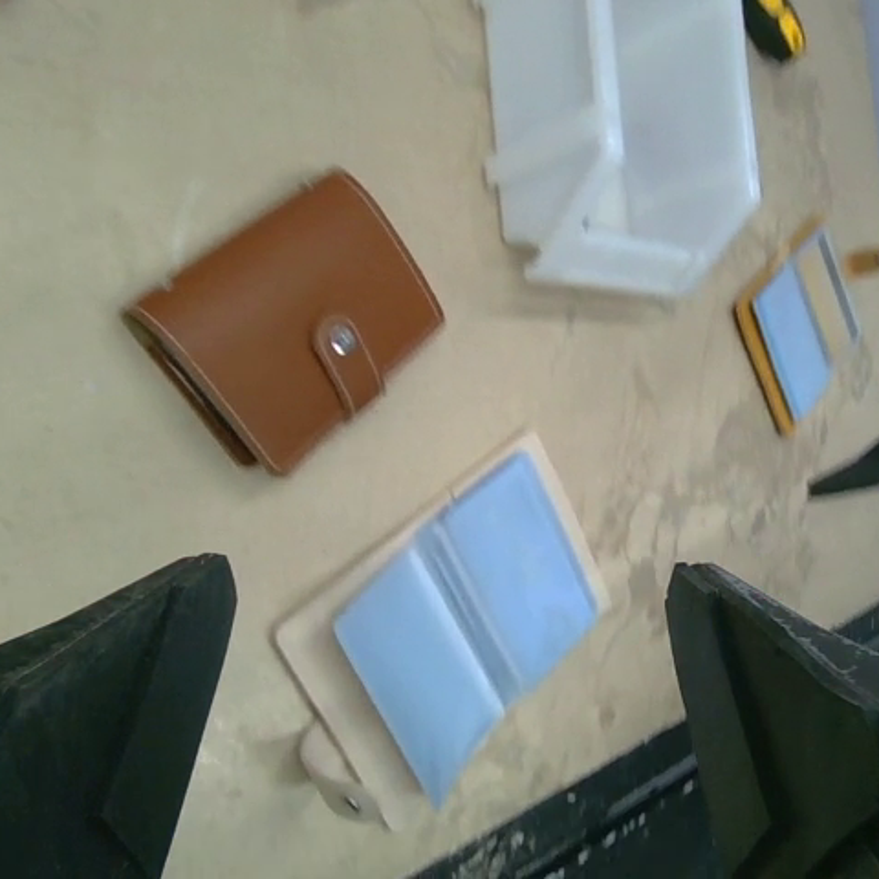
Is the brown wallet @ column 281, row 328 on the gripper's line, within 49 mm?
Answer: Nope.
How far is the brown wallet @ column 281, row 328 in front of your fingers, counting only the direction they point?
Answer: Around 141 mm to go.
